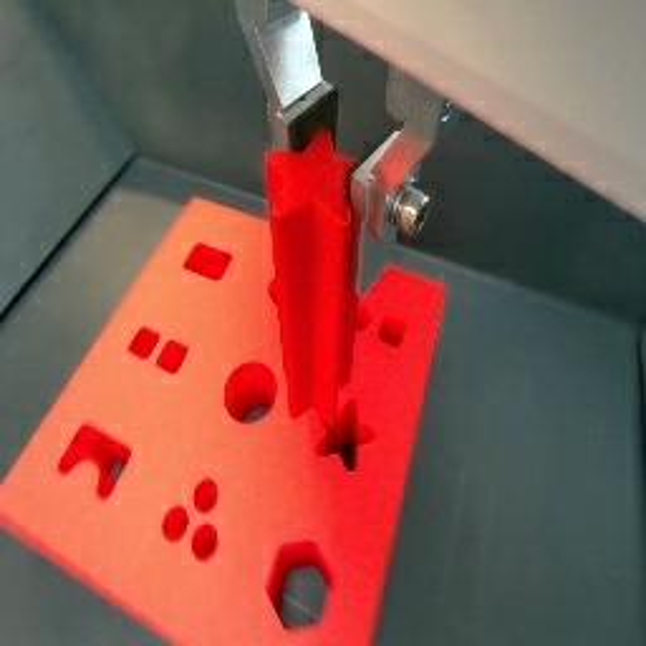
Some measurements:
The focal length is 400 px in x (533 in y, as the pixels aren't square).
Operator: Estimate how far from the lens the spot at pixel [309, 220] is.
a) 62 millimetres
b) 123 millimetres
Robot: b
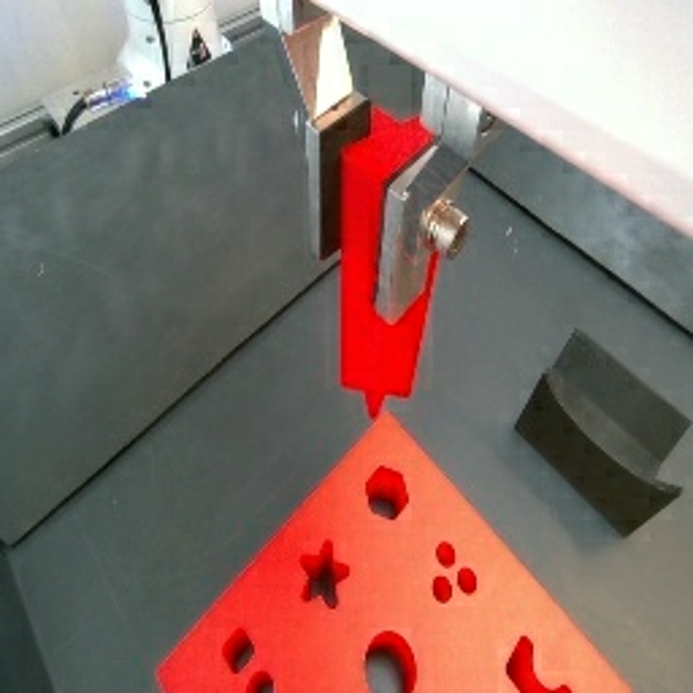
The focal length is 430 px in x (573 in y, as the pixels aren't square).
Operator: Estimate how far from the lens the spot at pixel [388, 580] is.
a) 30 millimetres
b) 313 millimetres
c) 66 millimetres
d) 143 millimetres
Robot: b
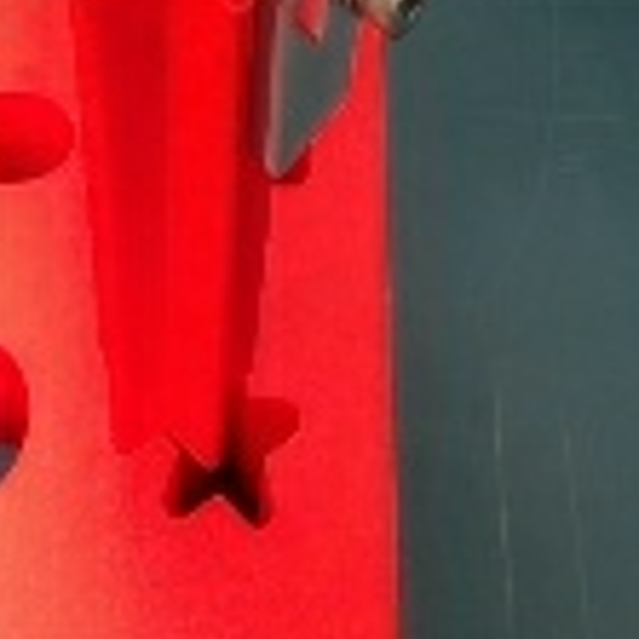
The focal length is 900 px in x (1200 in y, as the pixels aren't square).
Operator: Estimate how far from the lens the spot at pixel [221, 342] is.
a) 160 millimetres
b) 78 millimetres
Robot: a
